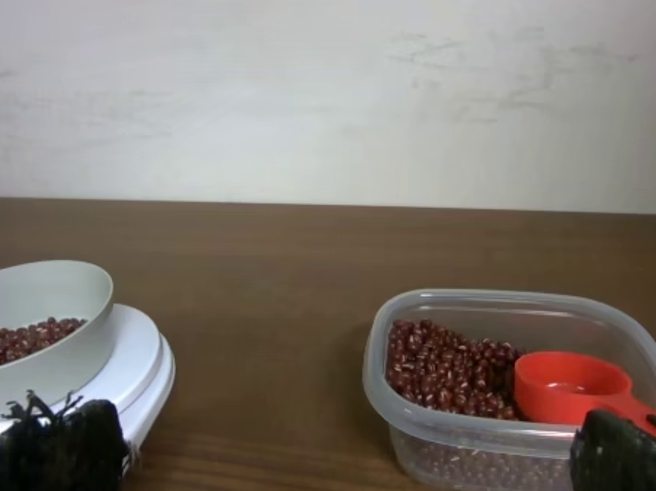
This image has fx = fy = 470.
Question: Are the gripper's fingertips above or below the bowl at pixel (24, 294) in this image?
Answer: Below.

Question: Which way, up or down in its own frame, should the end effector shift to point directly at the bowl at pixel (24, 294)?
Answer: Down.

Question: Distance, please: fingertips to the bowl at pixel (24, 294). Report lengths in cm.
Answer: Approximately 33.7cm.

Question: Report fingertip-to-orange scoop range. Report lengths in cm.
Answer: Approximately 22.7cm.

